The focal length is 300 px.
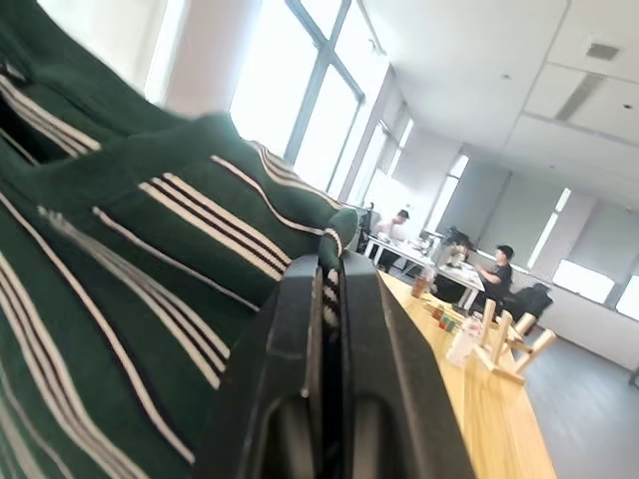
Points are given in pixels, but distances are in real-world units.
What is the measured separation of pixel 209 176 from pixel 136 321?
55 mm

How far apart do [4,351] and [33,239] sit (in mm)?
43

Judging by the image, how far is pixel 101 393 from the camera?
0.317ft

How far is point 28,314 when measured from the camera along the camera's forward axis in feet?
0.348

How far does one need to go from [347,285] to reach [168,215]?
0.069 m

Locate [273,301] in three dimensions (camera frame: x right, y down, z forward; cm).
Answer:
(-1.1, 1.1, 6.7)

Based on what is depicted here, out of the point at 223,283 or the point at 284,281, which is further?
the point at 223,283

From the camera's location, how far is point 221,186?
0.109m

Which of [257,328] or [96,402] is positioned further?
[96,402]

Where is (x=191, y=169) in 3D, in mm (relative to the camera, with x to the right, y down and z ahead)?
(-47, -30, 109)

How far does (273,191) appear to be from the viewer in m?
0.113

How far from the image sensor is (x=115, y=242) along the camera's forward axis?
104 millimetres

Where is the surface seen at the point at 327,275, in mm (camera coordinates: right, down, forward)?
(1, 7, 84)

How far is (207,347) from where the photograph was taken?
99mm

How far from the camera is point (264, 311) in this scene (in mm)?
66

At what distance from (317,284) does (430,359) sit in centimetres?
3.0

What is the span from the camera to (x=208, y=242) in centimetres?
10.2

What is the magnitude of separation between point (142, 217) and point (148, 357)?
4.6 centimetres

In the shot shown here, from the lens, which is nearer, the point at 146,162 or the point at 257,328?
the point at 257,328

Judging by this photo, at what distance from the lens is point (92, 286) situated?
0.104m

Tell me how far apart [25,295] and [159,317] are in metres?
0.054
